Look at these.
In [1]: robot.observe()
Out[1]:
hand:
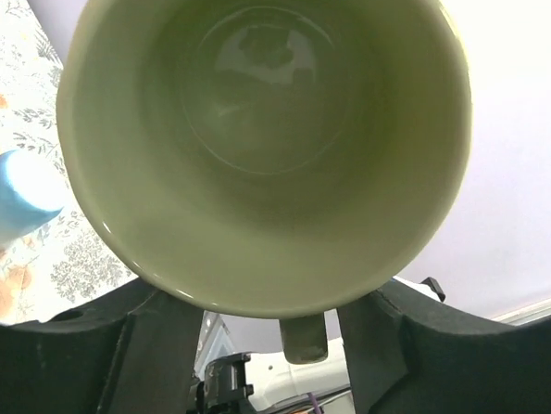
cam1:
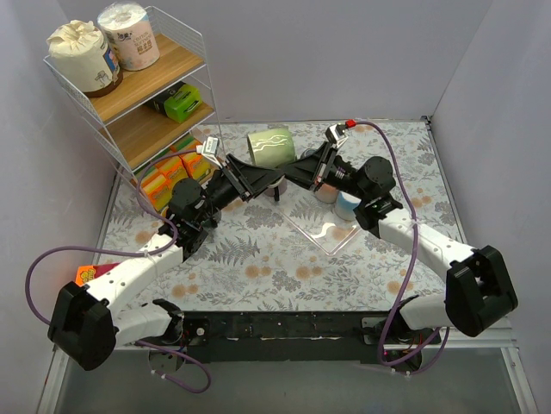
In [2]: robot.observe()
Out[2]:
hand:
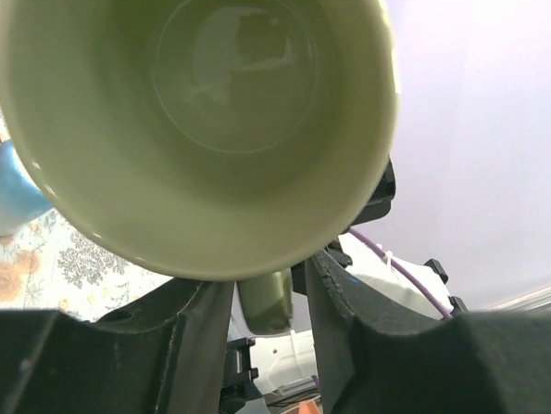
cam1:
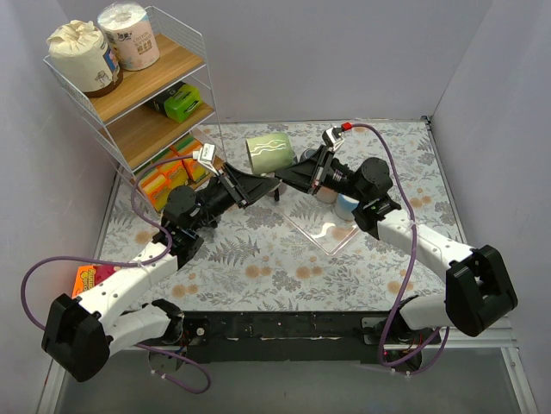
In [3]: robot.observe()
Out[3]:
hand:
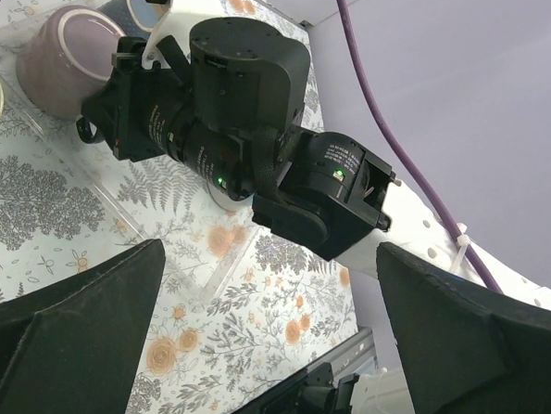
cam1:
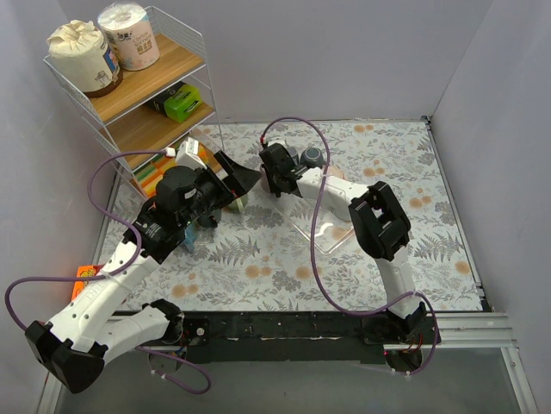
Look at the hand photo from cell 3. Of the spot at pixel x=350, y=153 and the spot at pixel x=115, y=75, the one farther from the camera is the spot at pixel x=115, y=75.
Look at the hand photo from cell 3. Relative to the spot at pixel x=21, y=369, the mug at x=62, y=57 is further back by 25 cm.
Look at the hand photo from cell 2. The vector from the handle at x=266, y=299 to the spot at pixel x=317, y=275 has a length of 2 cm.
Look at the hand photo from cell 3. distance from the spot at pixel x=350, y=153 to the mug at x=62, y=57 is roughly 26 cm
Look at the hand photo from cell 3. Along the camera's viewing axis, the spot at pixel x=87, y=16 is 34 cm out.
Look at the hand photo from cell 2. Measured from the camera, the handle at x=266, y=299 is 12 cm away.
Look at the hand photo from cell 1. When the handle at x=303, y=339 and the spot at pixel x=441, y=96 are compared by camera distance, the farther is the handle at x=303, y=339.
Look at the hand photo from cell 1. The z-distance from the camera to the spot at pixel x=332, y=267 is 10 cm.
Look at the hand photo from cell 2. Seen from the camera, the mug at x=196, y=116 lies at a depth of 14 cm.
